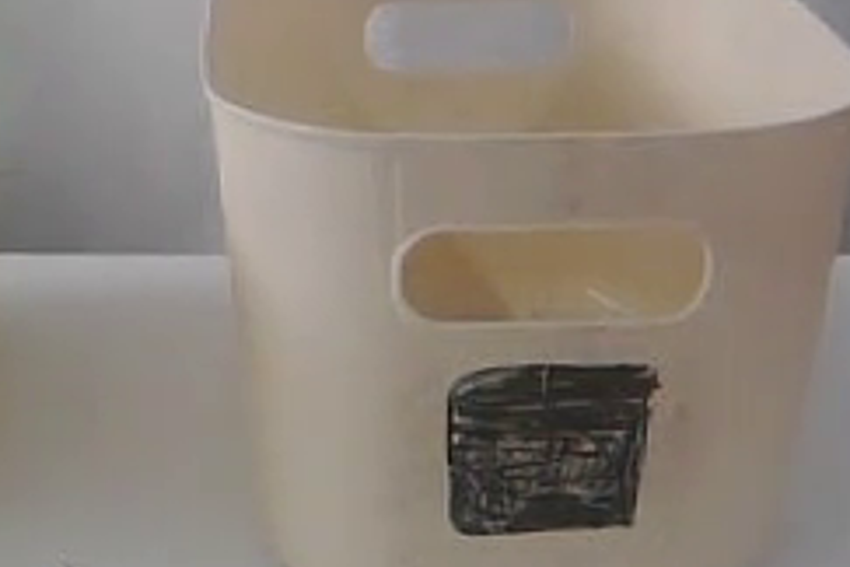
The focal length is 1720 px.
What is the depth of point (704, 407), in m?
0.430
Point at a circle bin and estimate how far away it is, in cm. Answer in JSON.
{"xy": [529, 285], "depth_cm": 47.7}
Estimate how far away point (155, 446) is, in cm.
55.7
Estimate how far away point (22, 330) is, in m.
0.635
